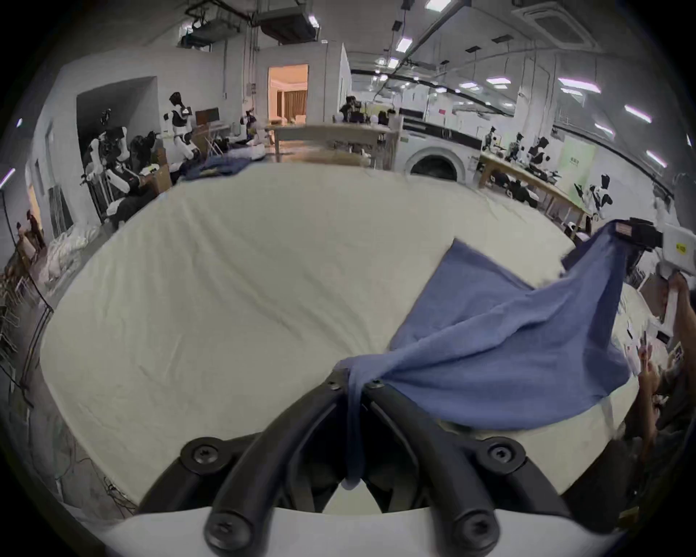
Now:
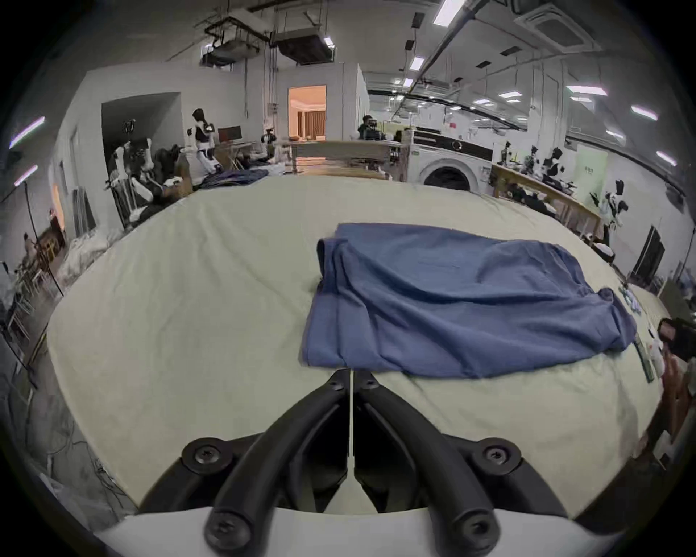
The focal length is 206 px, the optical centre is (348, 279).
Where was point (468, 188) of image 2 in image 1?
[455, 178]
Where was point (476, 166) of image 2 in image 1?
[464, 155]
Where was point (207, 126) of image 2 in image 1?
[184, 110]
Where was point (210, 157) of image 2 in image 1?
[187, 141]
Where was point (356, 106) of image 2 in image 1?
[338, 86]
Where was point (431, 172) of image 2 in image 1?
[419, 160]
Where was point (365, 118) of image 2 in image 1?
[349, 99]
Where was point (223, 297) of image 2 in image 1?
[236, 322]
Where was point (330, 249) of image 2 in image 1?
moved
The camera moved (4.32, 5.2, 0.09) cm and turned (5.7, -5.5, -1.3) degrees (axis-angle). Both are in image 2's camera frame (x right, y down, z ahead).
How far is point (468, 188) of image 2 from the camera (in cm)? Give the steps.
Same point in image 1: (455, 178)
Lens distortion: too large to triangulate
Depth by eye: about 119.2 cm
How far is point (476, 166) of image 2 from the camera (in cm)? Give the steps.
Same point in image 1: (464, 155)
Lens distortion: too large to triangulate
Depth by eye: about 106.6 cm
